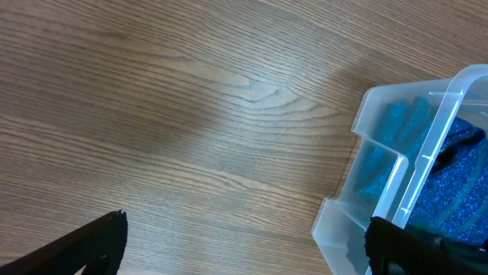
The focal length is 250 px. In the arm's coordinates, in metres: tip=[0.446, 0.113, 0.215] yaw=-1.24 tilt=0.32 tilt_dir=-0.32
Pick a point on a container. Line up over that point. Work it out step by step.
Container: at (456, 95)
Where the gripper would land: (209, 130)
Offset right in the picture ≈ 0.194 m
Offset up in the picture ≈ 0.048 m
Picture right, in the arm's axes = (cos(yaw), sin(yaw)) = (cos(-1.24), sin(-1.24)) = (0.325, -0.946)
Picture up, in the arm's axes = (-sin(yaw), cos(yaw)) = (0.946, 0.325)
Move = offset right * picture right + offset up * picture up = 0.194 * (0.325, -0.946) + 0.048 * (0.946, 0.325) = (0.108, -0.168) m
Target = tip + move = (0.446, 0.113) + (0.108, -0.168) = (0.554, -0.055) m
Length of the move = sqrt(0.108^2 + (-0.168)^2) = 0.200 m
Lined up to begin with (within 0.02 m)? 0.200 >= 0.02, so no
